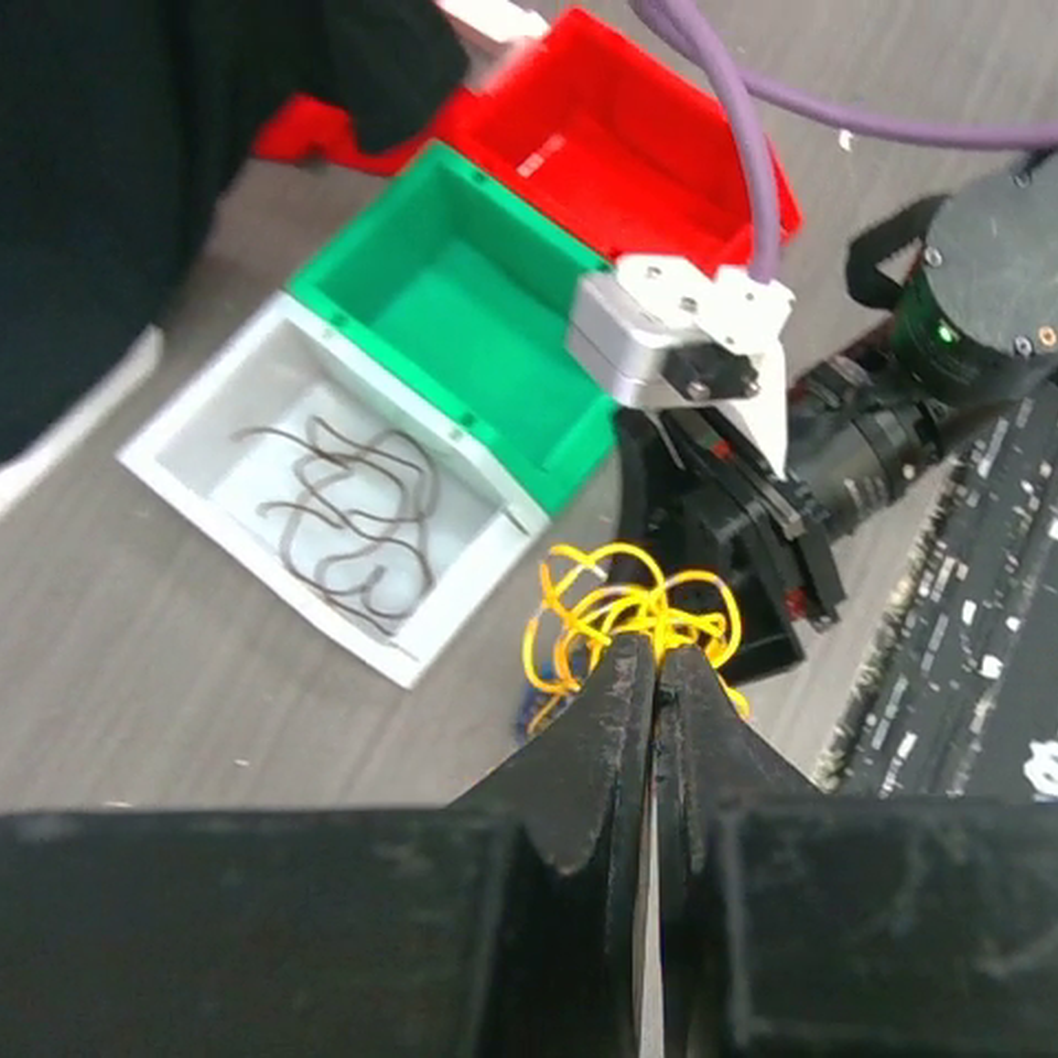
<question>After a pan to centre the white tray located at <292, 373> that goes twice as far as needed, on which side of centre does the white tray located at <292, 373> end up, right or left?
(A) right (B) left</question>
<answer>A</answer>
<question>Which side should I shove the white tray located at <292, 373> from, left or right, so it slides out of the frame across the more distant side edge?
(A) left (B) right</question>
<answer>A</answer>
